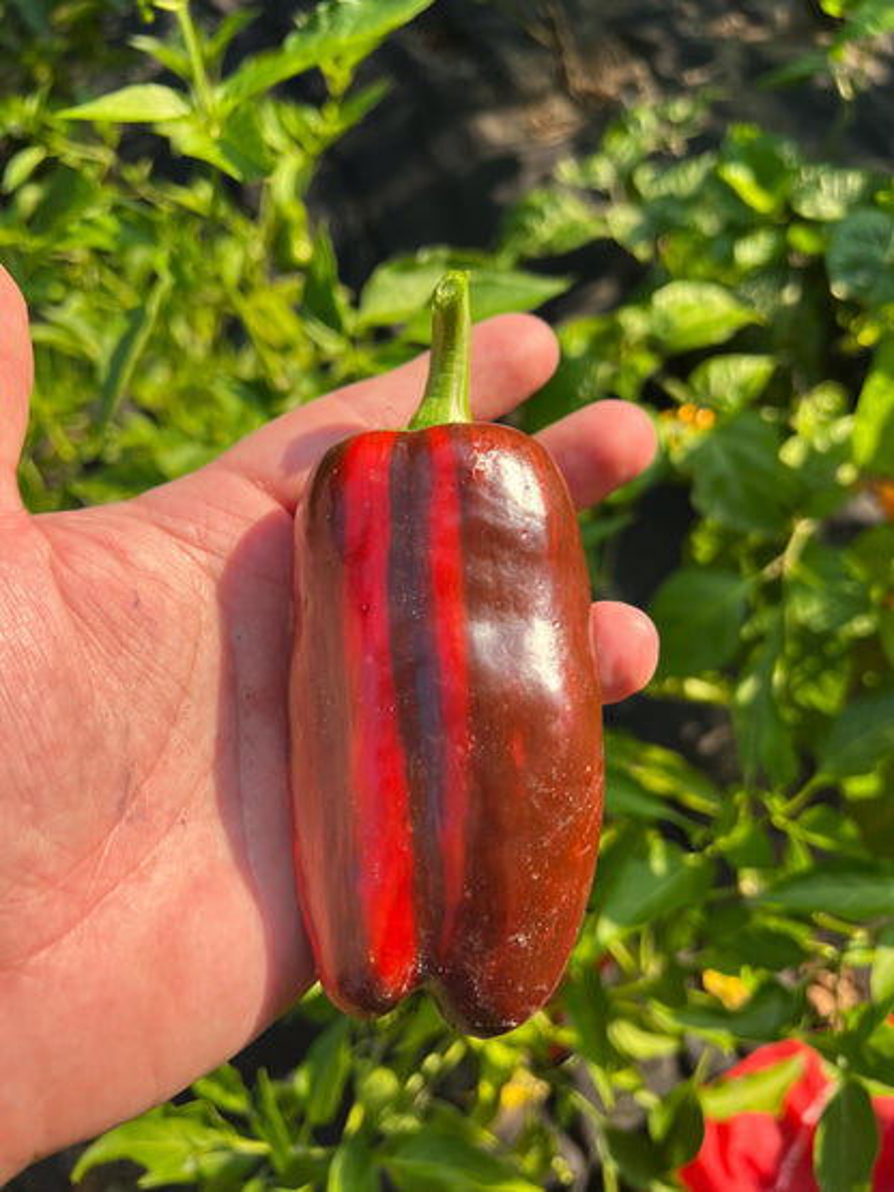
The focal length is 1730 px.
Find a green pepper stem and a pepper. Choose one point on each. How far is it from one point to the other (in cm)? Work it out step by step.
Green pepper stem: pixel (448, 355), depth ≈ 39.0 cm
Pepper: pixel (445, 709), depth ≈ 36.0 cm
Difference in the image plane ≈ 7.8 cm
Depth difference = 39.0 - 36.0 = 3.0 cm
Straight-line distance = √(difference in the image plane² + depth difference²) = √(7.8² + 3.0²) = 8.4 cm
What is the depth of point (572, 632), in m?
0.372
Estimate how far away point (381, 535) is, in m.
0.365
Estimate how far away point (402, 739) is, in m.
0.361
